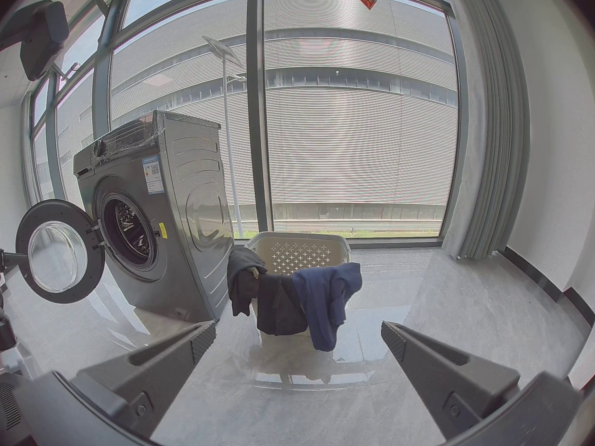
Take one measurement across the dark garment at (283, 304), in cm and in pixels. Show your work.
True size ≈ 13.7 cm
Edge pixels: (257, 304), (300, 304)
Size in the image = 300 - 257 = 43 px
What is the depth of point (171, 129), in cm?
41.7
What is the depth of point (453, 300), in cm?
72.8
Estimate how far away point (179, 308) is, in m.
0.657
